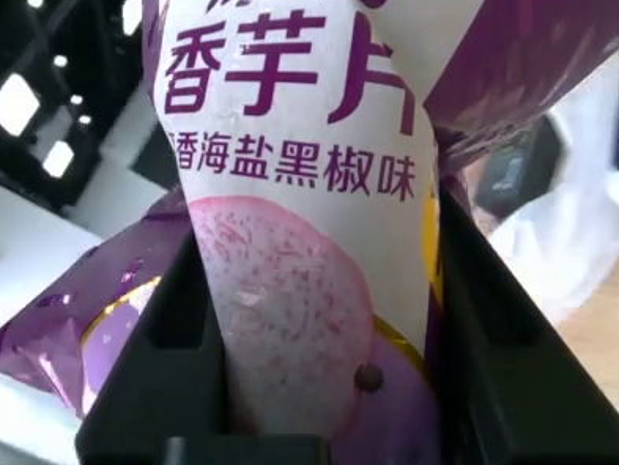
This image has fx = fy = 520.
The z-distance from the camera to the snack bag @ (306, 245) is 8 cm.
Looking through the camera, the spot at (203, 207) is about 8 cm away.
The distance separating the snack bag @ (306, 245) and the spot at (81, 380) is roughly 7 cm.
The range from the camera to the spot at (419, 89) is 8 cm.
Going straight from the spot at (487, 402) to the spot at (419, 89) covers 5 cm.
